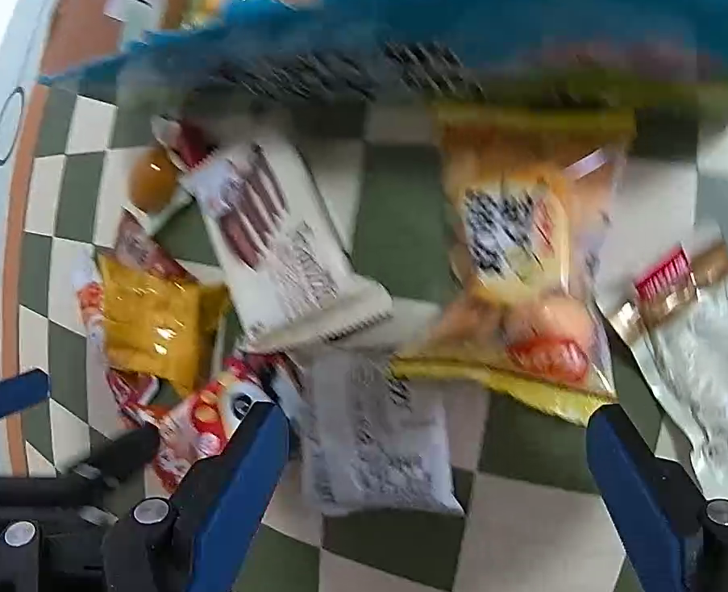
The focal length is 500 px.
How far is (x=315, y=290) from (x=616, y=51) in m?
0.178

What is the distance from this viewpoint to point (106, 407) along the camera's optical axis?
0.389 m

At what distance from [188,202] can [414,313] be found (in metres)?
0.173

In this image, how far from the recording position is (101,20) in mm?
244

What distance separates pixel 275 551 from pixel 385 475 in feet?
0.379

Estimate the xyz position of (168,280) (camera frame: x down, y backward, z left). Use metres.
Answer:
(-0.009, -0.298, 0.124)

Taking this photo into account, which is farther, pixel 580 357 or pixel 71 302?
pixel 71 302

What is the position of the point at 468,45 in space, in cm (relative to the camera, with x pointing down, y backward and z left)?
(-8.4, -14.9, -3.3)

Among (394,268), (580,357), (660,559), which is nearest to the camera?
(660,559)

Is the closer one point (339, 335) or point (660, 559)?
point (660, 559)

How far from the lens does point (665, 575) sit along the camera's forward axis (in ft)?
0.197

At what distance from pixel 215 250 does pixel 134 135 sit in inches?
6.37

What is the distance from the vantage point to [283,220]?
26.1cm

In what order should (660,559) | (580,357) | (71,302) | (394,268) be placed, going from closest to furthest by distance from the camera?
(660,559) → (580,357) → (394,268) → (71,302)

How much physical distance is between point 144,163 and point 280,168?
0.385ft

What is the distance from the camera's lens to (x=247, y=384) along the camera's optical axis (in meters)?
0.262

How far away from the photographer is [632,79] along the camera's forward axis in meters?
0.149

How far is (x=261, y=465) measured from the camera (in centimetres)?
10.4

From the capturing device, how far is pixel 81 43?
23.7 cm

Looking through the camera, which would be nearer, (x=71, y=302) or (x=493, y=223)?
(x=493, y=223)

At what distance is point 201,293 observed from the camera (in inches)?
11.22

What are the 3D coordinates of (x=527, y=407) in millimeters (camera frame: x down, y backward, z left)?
(53, -220, -75)

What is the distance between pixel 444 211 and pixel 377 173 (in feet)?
0.140
